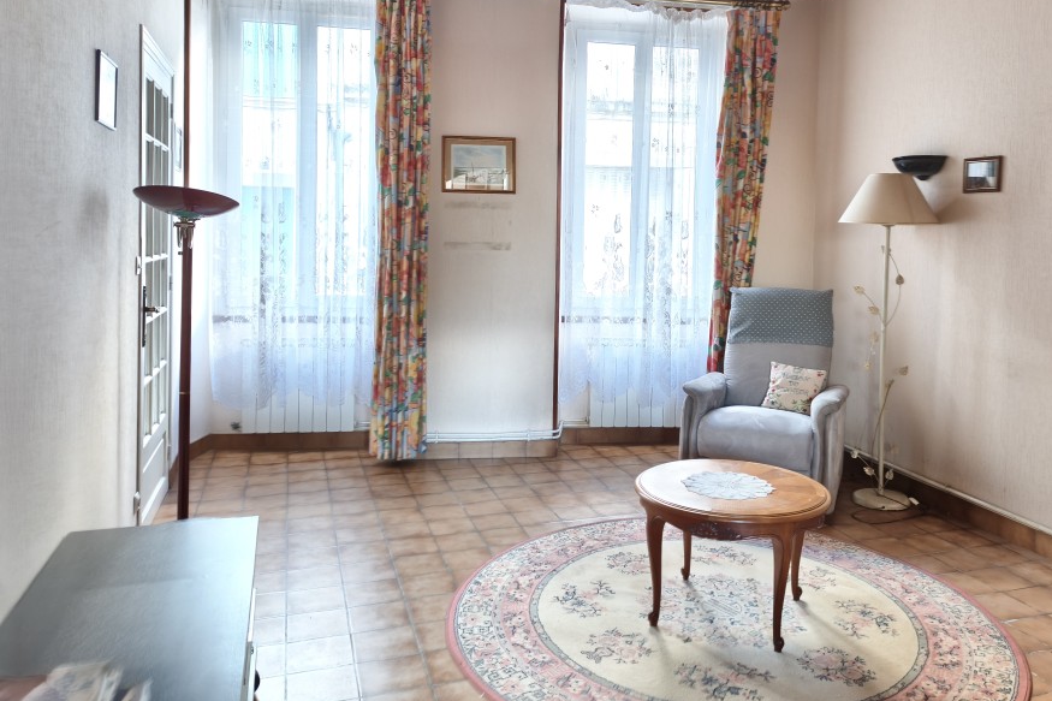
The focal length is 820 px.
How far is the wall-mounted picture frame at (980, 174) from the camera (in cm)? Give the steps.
Endpoints: (962, 174), (1002, 174)
True size ≈ 20.0 cm
Apparent size = 1002 - 962 = 40 px
Distance from the camera = focal length * true size / apparent size = 820 * 20.0 / 40 = 410.0 cm
